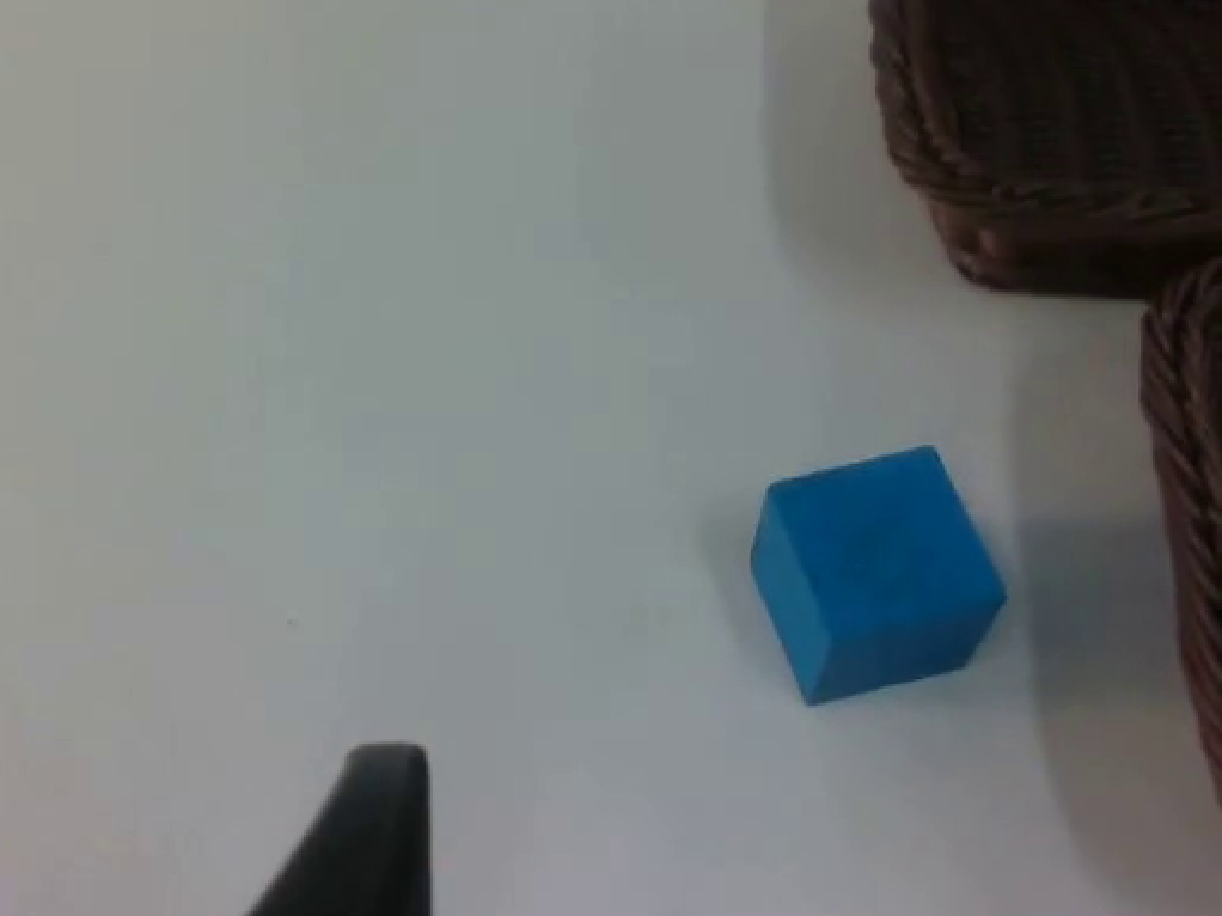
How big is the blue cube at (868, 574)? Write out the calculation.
True span ≈ 6.6 cm
Edge pixels: (763, 601), (986, 545)
Apparent span = √((986 - 763)² + (601 - 545)²) = 230 px
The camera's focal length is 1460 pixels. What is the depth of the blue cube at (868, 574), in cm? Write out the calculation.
Distance = focal length · true span / apparent span = 1460 · 6.6 / 230 = 41.9 cm
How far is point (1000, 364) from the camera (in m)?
0.486
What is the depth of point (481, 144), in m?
0.550
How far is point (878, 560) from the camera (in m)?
0.396
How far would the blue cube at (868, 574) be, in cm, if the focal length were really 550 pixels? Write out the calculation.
Distance = focal length · true span / apparent span = 550 · 6.6 / 230 = 15.8 cm
